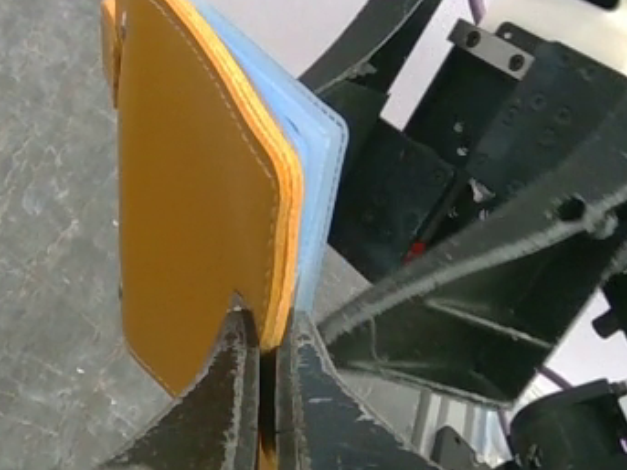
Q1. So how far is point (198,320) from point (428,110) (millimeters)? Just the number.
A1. 159

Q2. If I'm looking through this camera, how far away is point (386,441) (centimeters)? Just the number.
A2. 8.6

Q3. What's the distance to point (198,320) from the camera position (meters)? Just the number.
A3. 0.153

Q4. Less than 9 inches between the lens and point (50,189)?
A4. no

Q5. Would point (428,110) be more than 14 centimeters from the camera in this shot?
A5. yes

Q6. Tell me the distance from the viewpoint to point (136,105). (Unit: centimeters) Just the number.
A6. 15.0

